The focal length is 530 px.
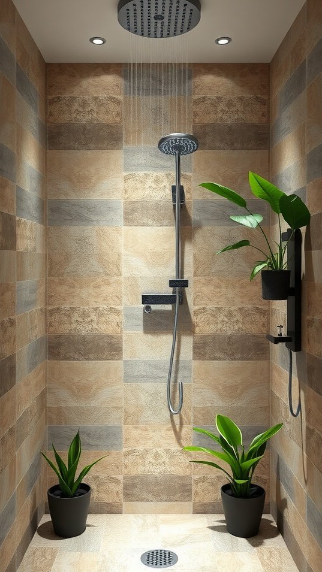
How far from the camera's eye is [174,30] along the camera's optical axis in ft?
7.79

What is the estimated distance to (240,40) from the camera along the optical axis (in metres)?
2.57

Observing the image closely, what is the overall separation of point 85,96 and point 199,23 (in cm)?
74

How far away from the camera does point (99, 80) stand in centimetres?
283

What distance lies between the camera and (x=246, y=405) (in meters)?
2.87

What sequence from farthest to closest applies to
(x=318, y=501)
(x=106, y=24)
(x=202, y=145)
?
(x=202, y=145), (x=106, y=24), (x=318, y=501)

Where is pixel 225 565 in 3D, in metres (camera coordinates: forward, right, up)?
(2.33, 0.28, -1.23)

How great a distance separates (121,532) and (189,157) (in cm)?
197

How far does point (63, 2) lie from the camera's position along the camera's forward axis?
2.23 m

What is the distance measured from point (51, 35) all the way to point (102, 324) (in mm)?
1459

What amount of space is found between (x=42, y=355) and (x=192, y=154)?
4.37 feet

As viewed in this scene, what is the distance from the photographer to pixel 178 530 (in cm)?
265

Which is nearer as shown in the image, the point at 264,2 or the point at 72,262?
the point at 264,2

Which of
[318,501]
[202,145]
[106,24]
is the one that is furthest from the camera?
[202,145]

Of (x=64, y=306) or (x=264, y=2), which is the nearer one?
(x=264, y=2)

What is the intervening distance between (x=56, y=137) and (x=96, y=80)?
1.22ft

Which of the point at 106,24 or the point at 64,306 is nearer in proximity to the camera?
the point at 106,24

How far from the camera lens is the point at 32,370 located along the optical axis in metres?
2.54

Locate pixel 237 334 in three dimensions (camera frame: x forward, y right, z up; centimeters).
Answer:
(286, 41, -26)

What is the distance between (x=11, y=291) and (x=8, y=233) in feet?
0.78

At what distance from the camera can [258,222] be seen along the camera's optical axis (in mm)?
2236

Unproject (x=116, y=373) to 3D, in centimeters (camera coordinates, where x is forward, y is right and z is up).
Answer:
(286, -24, -47)

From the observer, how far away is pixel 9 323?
2.15 metres
